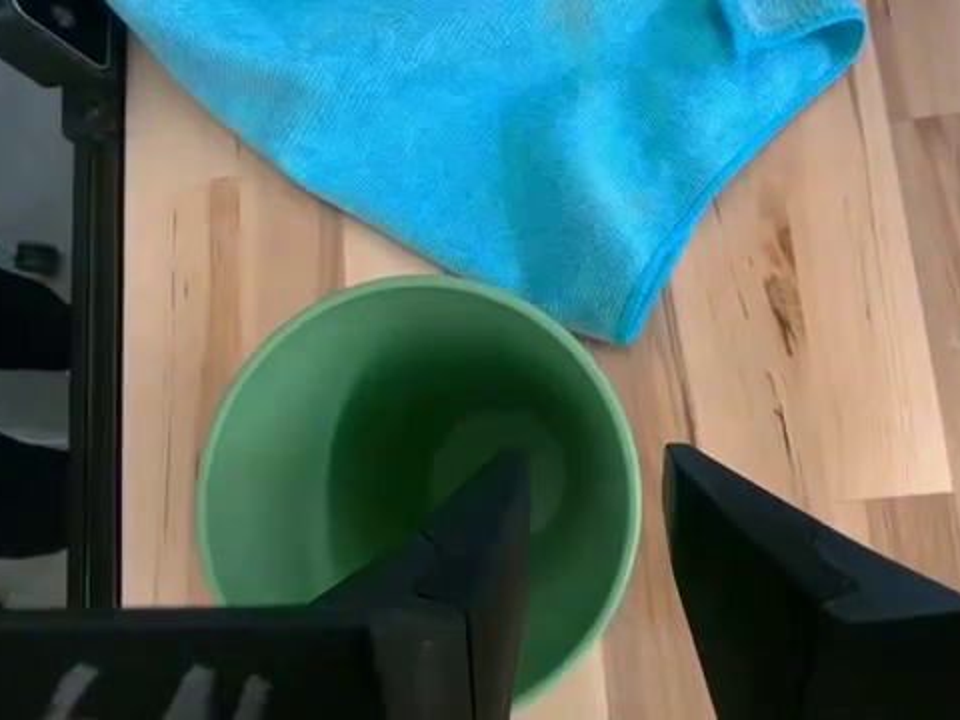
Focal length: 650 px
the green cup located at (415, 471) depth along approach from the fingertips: 0.101 metres
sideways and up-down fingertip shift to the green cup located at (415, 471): 0.055 metres to the left, then 0.059 metres down
